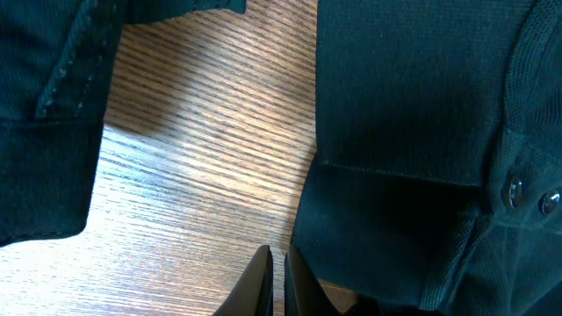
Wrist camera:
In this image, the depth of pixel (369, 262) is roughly 11.5 centimeters.
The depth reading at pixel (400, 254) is 10.9 centimeters.
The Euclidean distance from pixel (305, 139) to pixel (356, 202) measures 3.3 centimeters.
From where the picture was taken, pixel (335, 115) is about 10.7 centimeters away.
